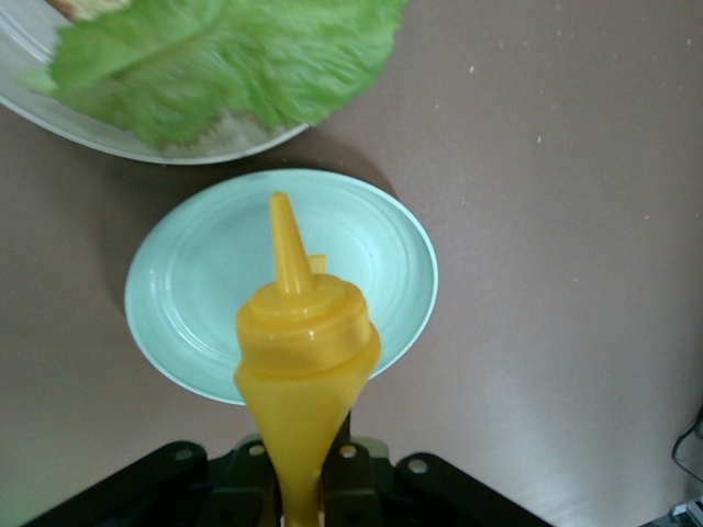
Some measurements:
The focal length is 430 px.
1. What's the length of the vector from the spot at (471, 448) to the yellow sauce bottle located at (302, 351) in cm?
46.9 cm
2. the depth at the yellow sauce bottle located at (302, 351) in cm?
10.8 cm
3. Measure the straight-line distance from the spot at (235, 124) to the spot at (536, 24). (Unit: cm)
17.2 cm
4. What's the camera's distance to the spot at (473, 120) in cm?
25.6 cm
